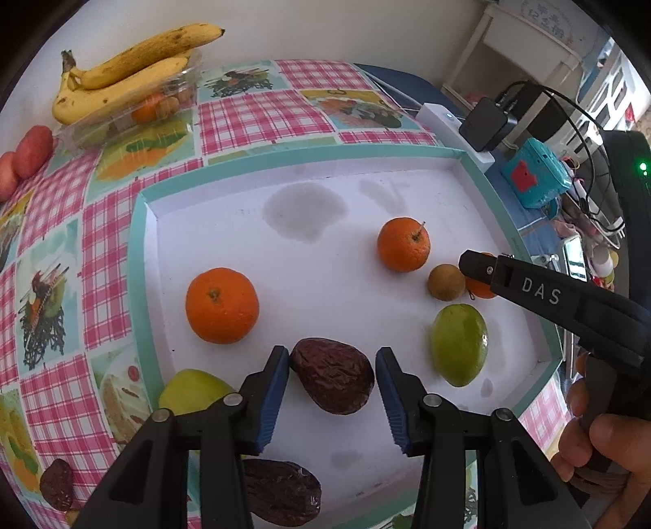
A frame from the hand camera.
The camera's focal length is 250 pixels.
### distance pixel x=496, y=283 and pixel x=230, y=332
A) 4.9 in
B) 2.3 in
A

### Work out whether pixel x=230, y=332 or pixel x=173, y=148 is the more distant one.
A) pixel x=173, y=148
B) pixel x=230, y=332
A

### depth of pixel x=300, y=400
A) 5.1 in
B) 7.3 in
A

